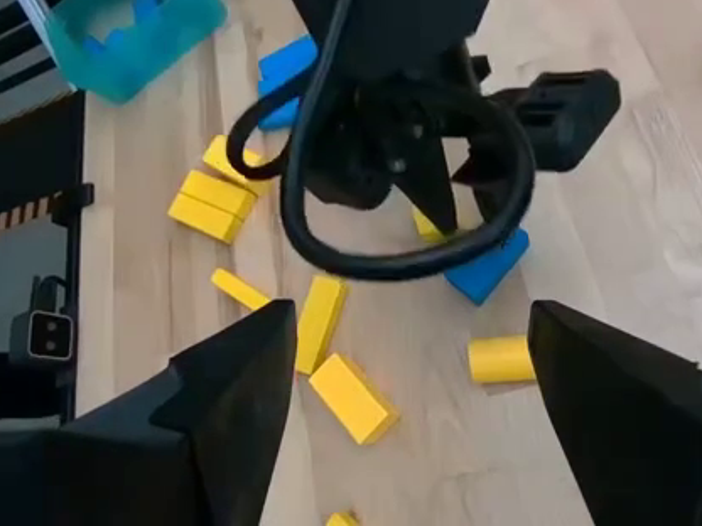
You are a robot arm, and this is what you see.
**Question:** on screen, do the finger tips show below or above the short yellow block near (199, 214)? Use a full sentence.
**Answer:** In the shot, the finger tips are below the short yellow block near (199, 214).

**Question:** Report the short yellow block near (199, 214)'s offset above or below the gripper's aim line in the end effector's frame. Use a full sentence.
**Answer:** The gripper's vertical error to the short yellow block near (199, 214), expressed in its own frame, is 11.3 cm down.

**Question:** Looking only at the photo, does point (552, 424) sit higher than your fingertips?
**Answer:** No.

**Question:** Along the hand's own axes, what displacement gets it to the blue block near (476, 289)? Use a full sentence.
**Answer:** In the end effector's own frame, reaching the blue block near (476, 289) takes a move of 6.4 cm right, 11.9 cm down and 24.3 cm forward.

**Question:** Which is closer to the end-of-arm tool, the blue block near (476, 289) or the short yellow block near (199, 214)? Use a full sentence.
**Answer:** For the blue block near (476, 289) versus the short yellow block near (199, 214), the item nearer the tool tip is the blue block.

